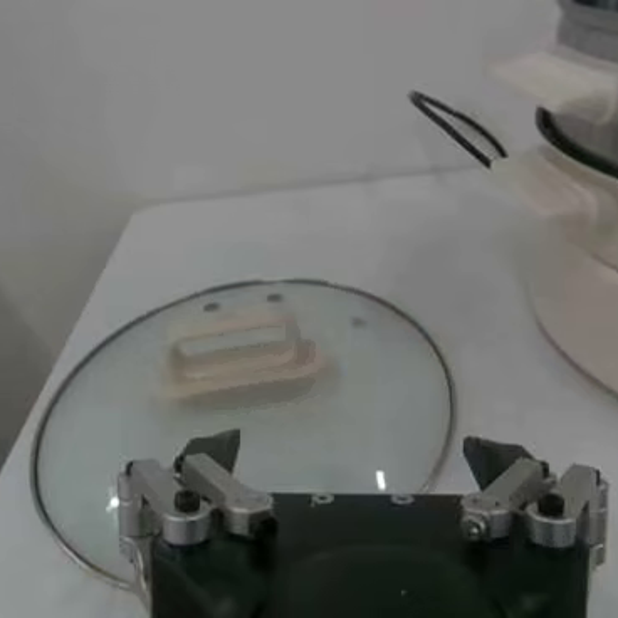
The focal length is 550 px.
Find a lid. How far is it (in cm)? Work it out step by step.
Location: (293, 361)
Opposite edges: (32, 478), (437, 352)
Apparent size = √((437 − 32)² + (478 − 352)²) = 424 px
Actual size ≈ 28.5 cm
Distance from the camera = focal length × actual size / apparent size = 550 × 28.5 / 424 = 37.0 cm
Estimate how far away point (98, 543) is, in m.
0.307
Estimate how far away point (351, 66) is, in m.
0.579
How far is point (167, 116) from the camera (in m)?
0.599
